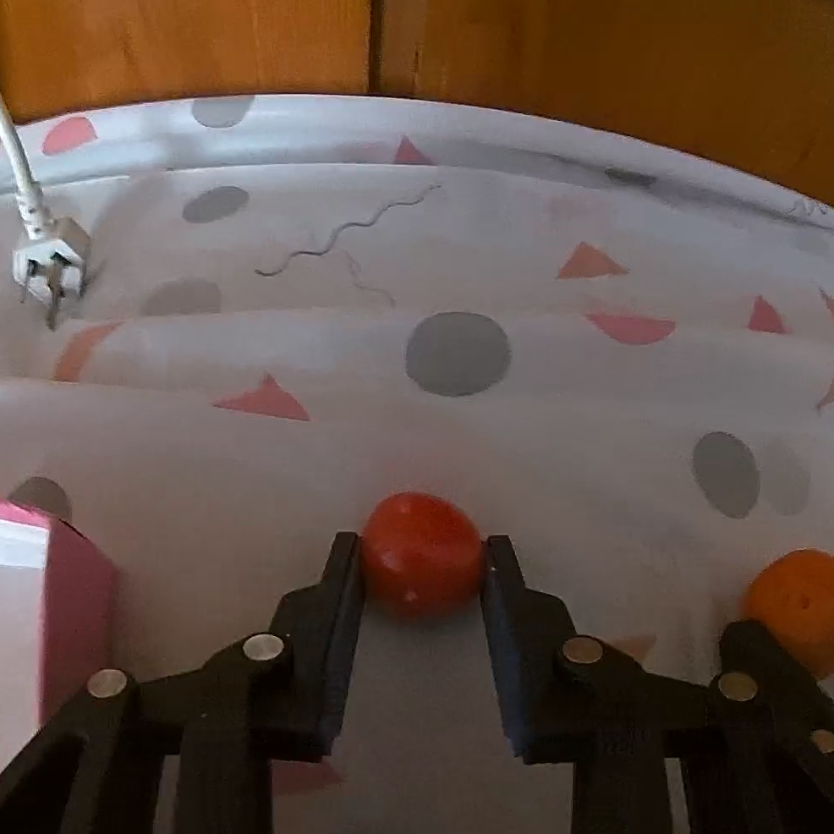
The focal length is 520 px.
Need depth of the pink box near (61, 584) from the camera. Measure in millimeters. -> 84 mm
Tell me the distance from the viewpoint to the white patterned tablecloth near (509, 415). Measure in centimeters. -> 15 cm
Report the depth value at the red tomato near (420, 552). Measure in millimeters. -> 107 mm
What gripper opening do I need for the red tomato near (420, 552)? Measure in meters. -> 0.03 m
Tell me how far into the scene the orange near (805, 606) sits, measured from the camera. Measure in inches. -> 4 in
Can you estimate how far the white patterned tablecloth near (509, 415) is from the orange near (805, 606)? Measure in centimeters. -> 10 cm
